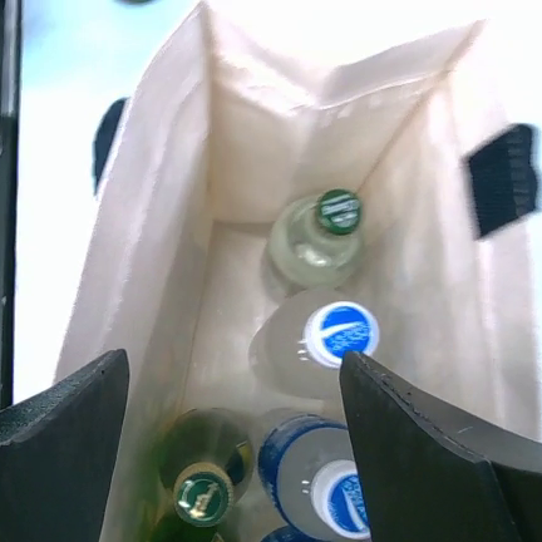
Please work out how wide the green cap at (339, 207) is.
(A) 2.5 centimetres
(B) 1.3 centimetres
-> A
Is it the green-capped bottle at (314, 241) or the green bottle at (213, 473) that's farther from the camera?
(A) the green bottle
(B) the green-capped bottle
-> B
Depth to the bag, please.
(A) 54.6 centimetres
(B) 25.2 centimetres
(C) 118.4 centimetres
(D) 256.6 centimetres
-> B
